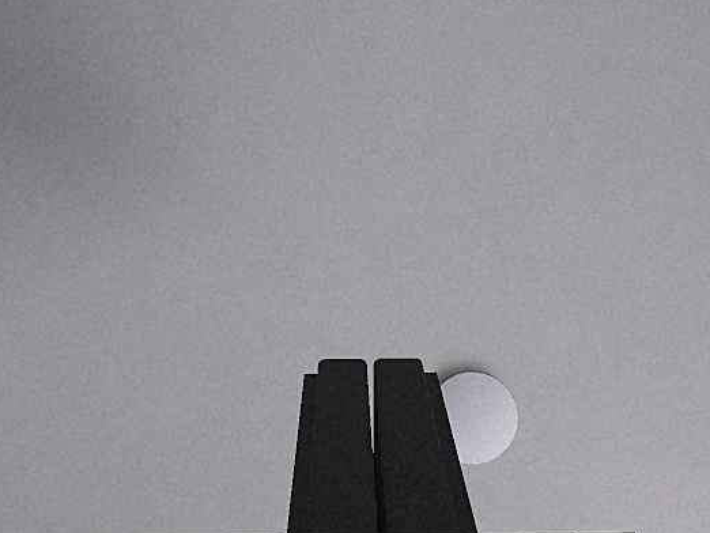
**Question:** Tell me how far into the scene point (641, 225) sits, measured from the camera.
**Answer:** It's roughly 15.8 centimetres from the lens.

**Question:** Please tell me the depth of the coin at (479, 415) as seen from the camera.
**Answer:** Looks like 15.5 centimetres.

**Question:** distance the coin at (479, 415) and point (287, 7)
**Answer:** The distance is about 10.9 centimetres.

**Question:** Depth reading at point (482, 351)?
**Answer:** Maybe 15.7 centimetres.

